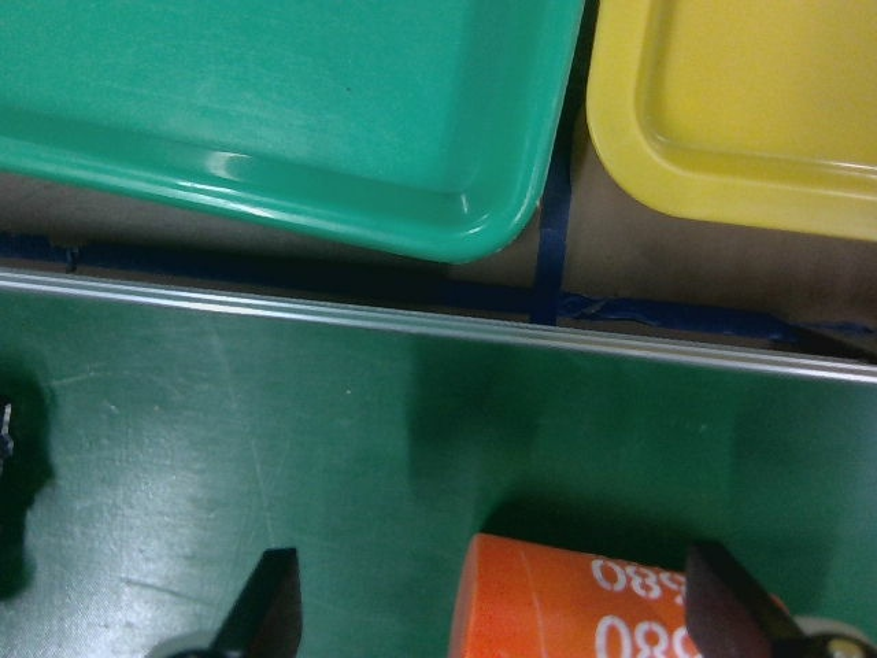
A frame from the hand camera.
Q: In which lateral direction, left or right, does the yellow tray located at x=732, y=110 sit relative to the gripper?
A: right
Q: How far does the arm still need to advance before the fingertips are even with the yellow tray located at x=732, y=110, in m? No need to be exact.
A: 0.07 m
